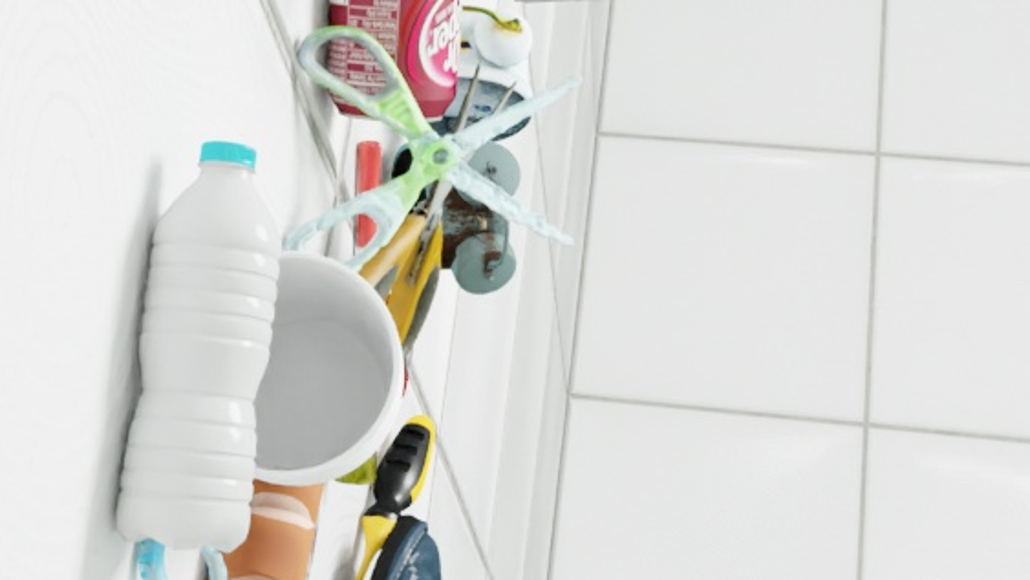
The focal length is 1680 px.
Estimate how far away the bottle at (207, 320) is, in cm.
56.4
